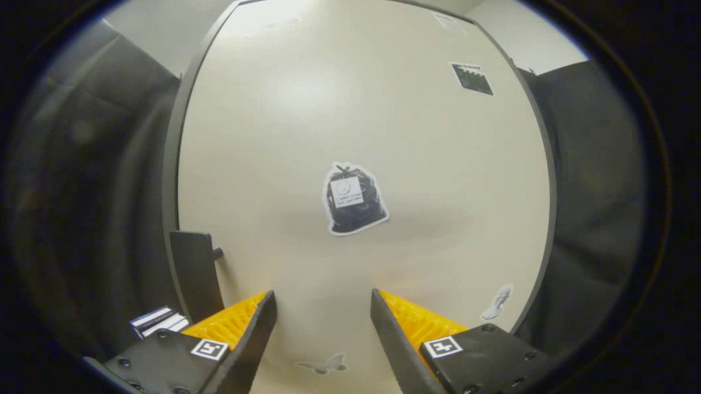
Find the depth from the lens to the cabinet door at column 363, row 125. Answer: 154 mm.
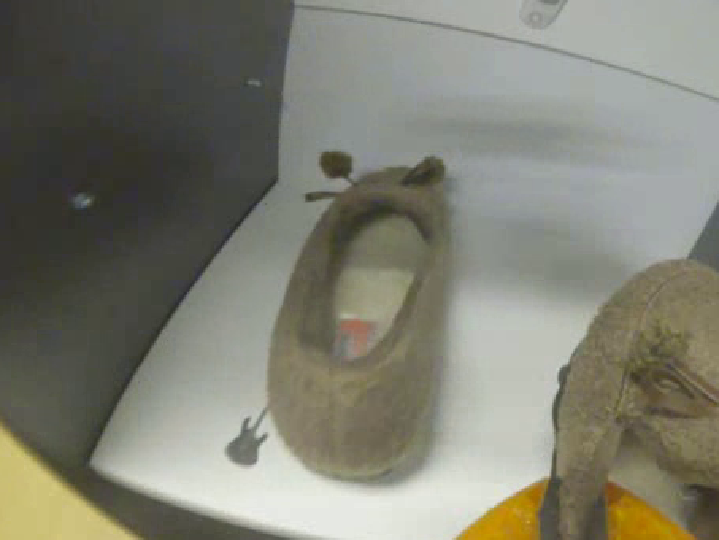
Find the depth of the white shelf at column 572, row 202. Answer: 367 mm.
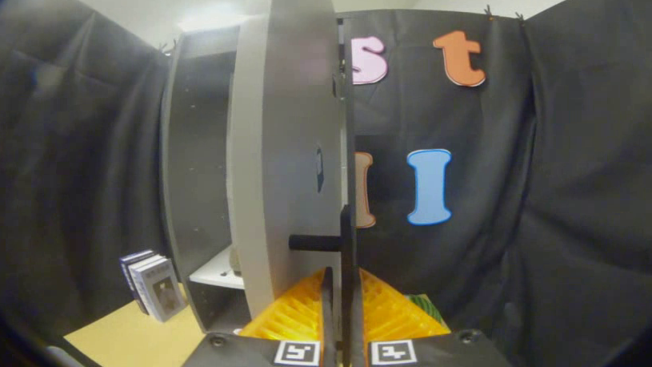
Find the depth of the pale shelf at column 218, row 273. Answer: 535 mm.
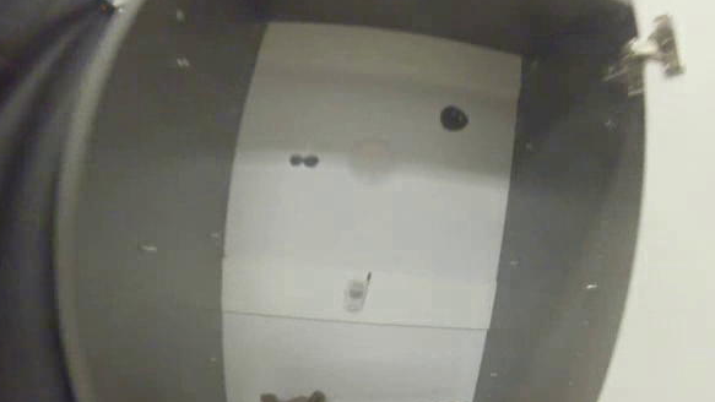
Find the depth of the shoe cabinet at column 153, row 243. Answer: 285 mm.
